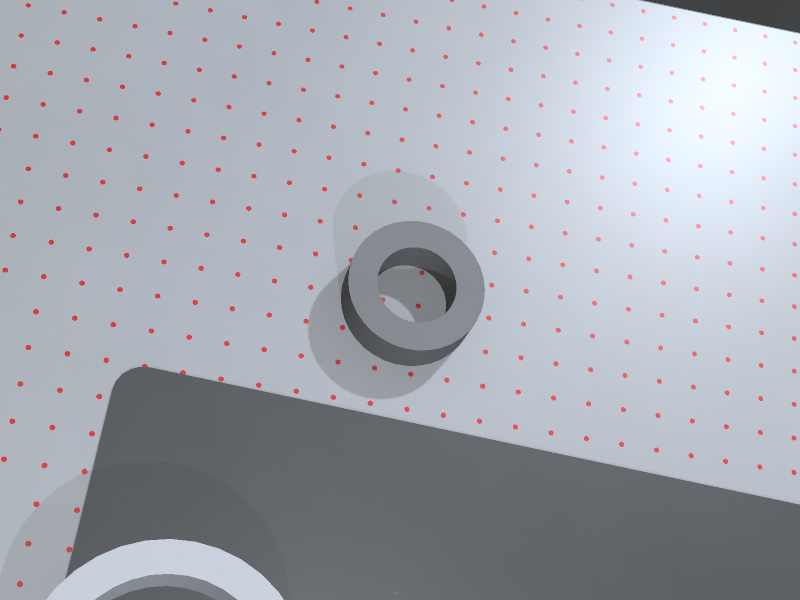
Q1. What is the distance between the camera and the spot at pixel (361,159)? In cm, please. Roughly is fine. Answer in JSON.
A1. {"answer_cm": 62}

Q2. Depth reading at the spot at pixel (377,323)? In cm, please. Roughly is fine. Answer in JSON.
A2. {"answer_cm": 57}

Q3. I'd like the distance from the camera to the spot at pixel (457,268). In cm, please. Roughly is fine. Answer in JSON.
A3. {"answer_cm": 59}

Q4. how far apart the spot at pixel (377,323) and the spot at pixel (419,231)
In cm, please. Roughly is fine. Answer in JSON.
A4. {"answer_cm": 4}

